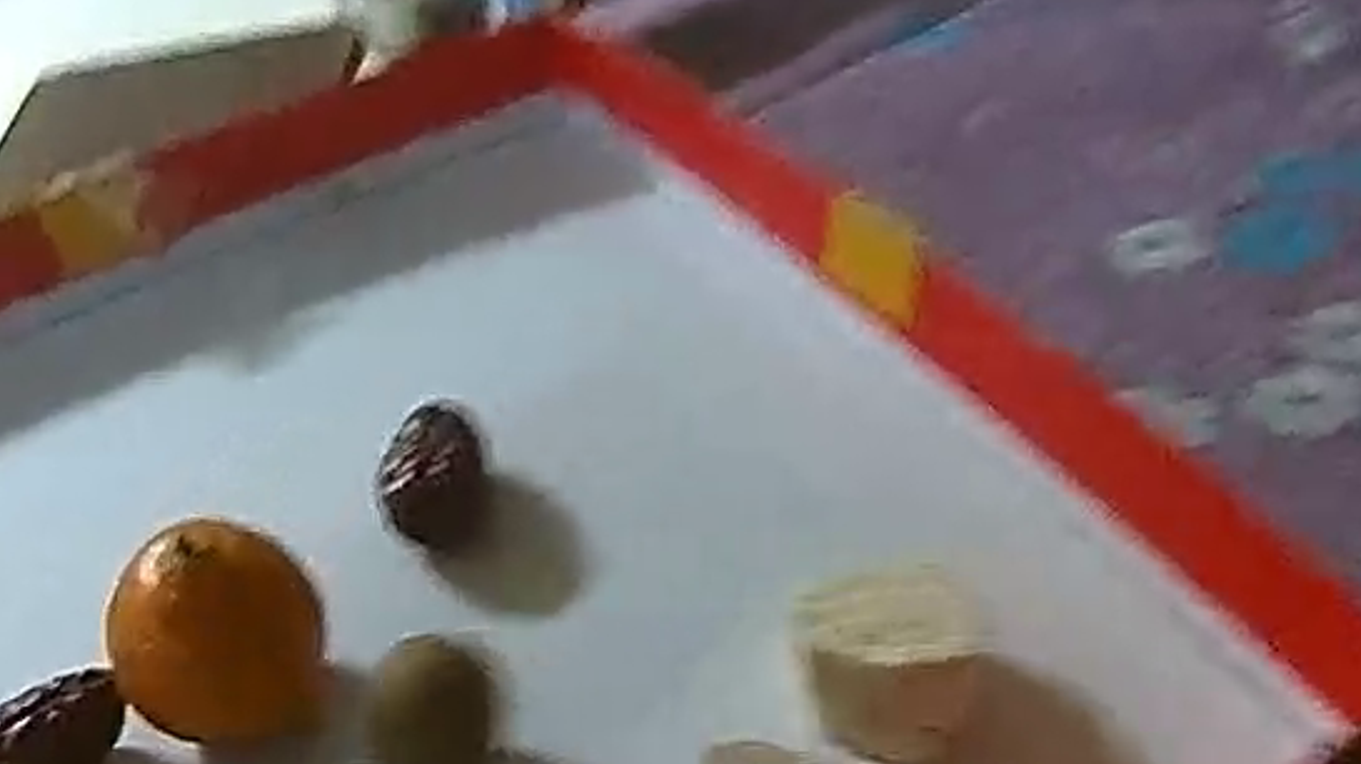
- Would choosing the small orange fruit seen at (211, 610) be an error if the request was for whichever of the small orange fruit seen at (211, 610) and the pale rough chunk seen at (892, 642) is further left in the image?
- no
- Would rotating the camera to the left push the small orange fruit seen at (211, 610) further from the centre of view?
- no
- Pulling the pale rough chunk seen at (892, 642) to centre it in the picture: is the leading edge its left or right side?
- left
